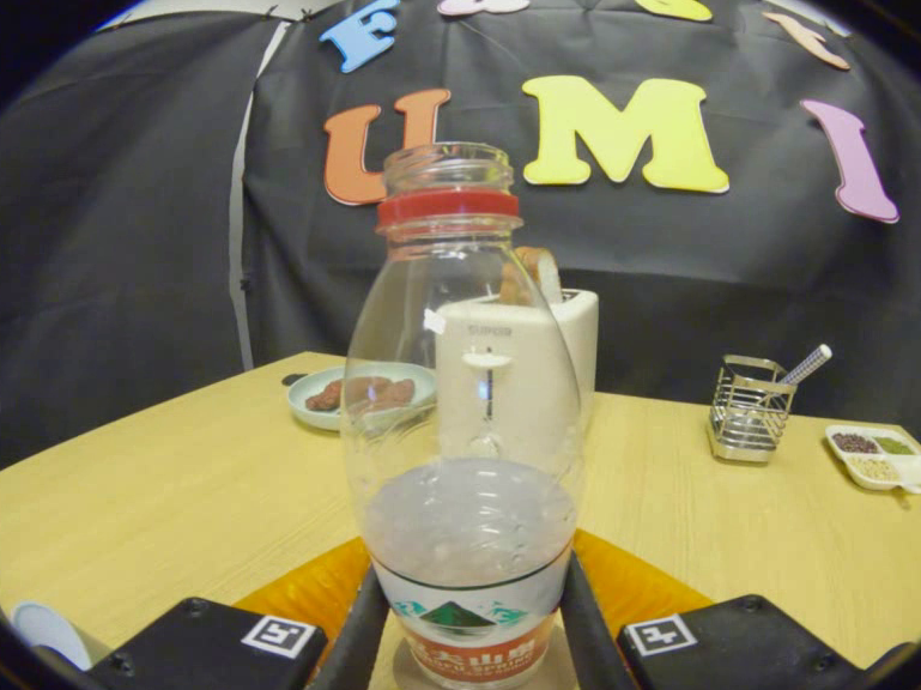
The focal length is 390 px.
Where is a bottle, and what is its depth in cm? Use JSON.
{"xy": [458, 415], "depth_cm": 8.7}
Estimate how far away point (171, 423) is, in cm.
44.9
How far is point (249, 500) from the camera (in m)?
0.280
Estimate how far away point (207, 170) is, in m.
0.755
